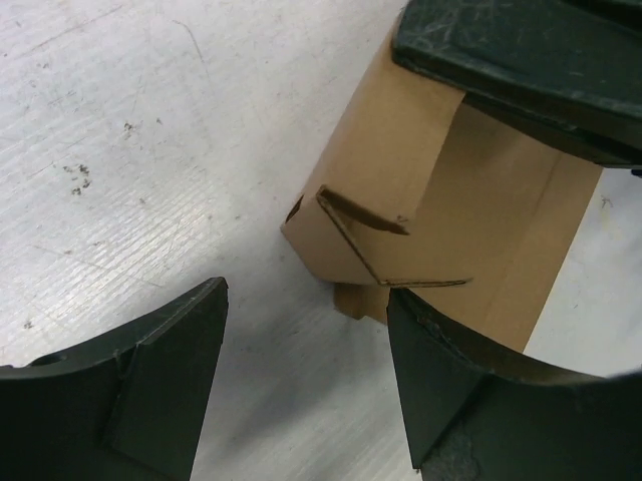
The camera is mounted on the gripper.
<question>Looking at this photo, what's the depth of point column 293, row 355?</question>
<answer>Point column 293, row 355 has a depth from the camera of 16.4 centimetres.</answer>
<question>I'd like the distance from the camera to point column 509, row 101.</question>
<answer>Point column 509, row 101 has a depth from the camera of 9.6 centimetres.</answer>
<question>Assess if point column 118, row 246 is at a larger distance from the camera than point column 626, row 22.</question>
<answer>yep</answer>
